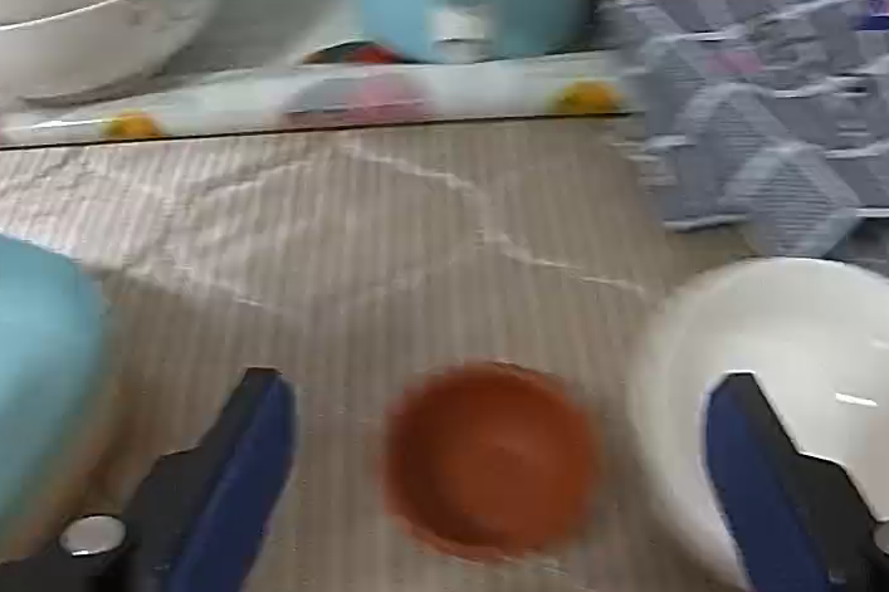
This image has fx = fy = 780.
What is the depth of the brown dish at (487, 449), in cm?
25.3
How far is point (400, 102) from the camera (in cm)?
40.0
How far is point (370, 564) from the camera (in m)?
0.233
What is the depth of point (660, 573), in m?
0.233
